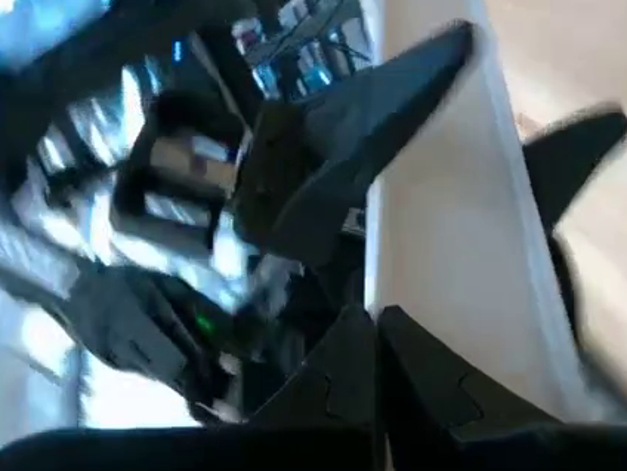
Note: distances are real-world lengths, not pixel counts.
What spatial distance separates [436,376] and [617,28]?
0.833 feet

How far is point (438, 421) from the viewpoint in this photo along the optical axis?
60 mm

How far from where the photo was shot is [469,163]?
139 mm

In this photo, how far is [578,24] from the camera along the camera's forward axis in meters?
0.264

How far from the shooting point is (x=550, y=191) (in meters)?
0.146

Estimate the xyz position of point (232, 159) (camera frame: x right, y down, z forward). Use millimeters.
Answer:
(-28, -27, 169)

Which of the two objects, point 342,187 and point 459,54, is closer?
point 459,54

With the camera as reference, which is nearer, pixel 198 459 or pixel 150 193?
pixel 198 459

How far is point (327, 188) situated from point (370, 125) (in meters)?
0.024

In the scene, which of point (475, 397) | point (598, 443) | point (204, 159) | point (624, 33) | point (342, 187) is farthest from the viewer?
point (624, 33)

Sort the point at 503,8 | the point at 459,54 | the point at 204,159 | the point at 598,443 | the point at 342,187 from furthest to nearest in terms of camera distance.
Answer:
the point at 503,8 → the point at 204,159 → the point at 342,187 → the point at 459,54 → the point at 598,443

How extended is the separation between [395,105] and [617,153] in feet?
0.789

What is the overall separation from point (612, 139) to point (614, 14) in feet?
0.460

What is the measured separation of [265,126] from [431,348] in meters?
0.102

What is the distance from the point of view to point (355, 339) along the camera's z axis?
82 mm

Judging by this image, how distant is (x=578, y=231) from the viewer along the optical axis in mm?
385

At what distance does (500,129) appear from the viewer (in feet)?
0.496

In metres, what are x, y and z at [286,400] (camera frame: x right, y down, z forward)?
(-0.004, 0.022, 0.063)

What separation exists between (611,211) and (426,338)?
312 mm

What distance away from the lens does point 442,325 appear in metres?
0.106

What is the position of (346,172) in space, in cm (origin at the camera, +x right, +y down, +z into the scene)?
(1.0, -1.8, 13.5)

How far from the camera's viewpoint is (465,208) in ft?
0.422

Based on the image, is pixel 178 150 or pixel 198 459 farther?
pixel 178 150
